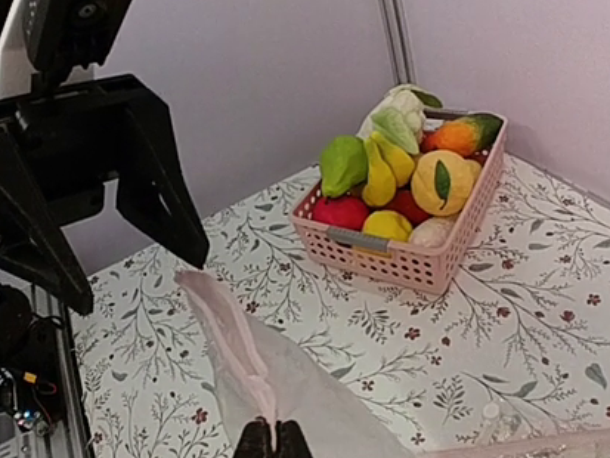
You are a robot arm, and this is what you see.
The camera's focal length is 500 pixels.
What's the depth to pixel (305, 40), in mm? 806 mm
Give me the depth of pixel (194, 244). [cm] 20.9 cm
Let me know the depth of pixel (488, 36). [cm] 68.4 cm
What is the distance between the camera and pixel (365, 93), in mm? 916 mm
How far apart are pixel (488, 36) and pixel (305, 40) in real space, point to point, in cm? 30.4 cm
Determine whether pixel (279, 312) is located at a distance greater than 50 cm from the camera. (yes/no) Yes
